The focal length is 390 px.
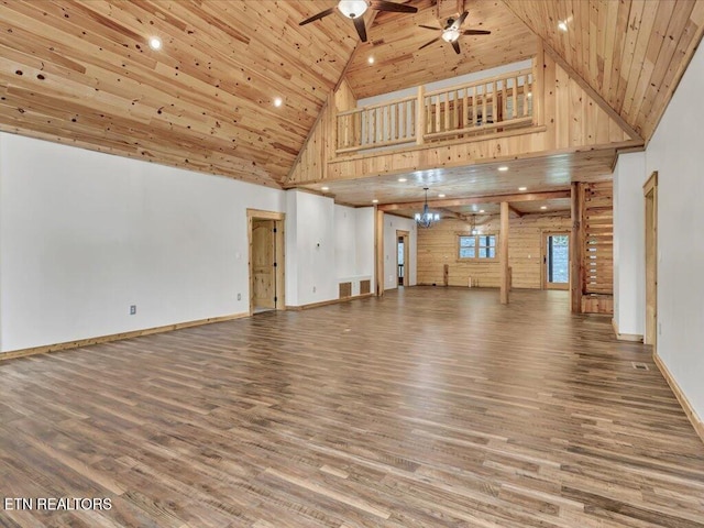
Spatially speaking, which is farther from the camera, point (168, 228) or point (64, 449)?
point (168, 228)

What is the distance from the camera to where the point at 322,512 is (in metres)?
1.77

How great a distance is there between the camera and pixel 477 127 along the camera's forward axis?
5.93m

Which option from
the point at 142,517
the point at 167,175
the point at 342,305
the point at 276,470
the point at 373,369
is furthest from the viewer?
the point at 342,305

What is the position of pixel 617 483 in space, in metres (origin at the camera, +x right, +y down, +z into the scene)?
(1.34, 1.11, 1.98)

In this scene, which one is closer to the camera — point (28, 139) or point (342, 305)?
point (28, 139)

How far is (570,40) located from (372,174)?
3445 mm

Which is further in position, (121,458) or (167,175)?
(167,175)

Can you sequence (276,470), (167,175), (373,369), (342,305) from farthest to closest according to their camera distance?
(342,305), (167,175), (373,369), (276,470)

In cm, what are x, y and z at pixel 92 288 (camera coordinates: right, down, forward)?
(-352, 34, 531)

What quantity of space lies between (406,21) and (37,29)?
19.1 feet

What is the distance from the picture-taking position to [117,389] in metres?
3.45

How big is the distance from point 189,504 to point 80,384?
97.5 inches

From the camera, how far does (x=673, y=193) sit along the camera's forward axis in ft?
10.8

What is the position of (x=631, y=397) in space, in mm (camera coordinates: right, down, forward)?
(2266, 1082, 3166)

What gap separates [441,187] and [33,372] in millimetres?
7272

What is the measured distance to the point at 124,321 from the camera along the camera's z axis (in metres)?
5.66

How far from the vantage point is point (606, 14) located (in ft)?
11.1

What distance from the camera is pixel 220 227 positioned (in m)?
7.13

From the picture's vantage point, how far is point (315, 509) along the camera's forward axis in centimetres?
179

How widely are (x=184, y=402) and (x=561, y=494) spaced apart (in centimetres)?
267

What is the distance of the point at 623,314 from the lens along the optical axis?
536cm

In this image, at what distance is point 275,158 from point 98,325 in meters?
4.14
